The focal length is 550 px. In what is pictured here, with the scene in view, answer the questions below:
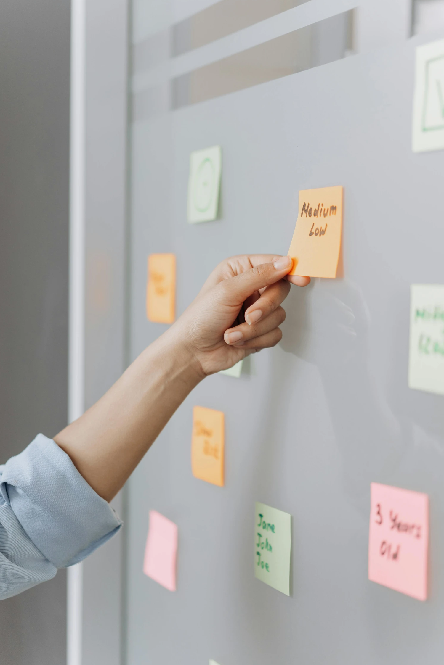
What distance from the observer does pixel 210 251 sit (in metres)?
0.74

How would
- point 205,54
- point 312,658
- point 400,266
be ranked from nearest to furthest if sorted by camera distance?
point 400,266 → point 312,658 → point 205,54

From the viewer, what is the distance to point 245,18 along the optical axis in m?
0.65

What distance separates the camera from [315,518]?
0.58 metres

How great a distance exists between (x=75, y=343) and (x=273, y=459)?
0.51 metres

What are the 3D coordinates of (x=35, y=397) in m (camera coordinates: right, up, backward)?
(-0.33, -0.12, -0.98)

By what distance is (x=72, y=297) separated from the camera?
1004mm

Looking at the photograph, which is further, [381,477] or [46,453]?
[46,453]

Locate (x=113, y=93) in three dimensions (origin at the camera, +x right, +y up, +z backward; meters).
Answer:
(-0.19, 0.41, -0.93)

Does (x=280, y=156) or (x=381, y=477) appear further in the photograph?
(x=280, y=156)

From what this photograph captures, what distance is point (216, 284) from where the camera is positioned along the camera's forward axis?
635 mm

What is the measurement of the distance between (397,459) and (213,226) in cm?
39

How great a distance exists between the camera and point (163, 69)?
82cm

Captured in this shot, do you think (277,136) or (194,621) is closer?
(277,136)

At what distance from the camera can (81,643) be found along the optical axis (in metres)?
0.99

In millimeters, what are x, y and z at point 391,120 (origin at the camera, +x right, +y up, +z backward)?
(151, 190, -486)

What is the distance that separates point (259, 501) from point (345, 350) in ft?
0.77

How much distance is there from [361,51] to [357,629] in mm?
553

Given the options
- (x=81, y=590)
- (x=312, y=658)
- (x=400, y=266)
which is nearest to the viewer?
(x=400, y=266)

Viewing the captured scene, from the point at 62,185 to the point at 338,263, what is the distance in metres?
0.62

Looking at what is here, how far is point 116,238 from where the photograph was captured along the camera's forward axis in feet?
3.10

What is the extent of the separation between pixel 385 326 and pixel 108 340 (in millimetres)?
585

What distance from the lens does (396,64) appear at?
1.57ft
